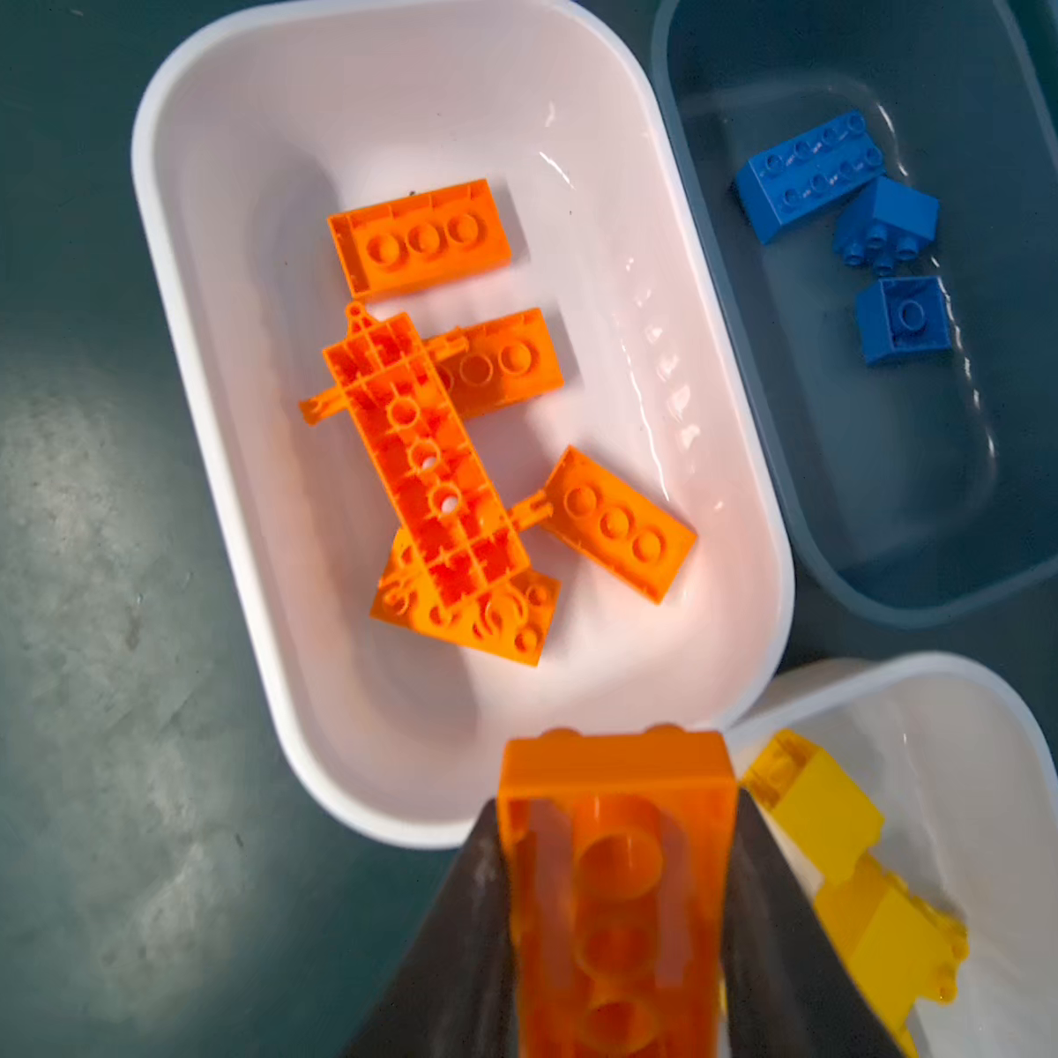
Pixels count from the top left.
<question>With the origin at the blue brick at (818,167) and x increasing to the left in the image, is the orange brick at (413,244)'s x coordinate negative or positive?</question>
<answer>positive</answer>
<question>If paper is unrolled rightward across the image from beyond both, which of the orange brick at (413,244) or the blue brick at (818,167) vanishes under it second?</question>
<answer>the blue brick</answer>
